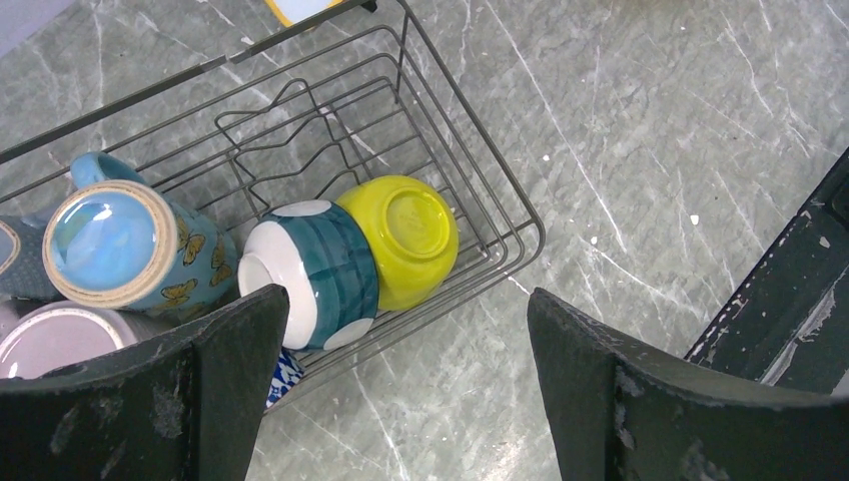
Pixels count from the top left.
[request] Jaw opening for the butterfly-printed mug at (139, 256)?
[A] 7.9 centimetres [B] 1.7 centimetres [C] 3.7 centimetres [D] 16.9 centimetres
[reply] A
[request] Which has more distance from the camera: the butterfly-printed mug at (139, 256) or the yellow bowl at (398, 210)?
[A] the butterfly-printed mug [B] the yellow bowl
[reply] B
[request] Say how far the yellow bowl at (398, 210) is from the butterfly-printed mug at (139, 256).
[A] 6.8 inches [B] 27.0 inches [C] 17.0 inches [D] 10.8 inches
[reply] A
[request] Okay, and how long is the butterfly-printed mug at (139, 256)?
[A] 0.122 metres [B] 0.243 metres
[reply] A
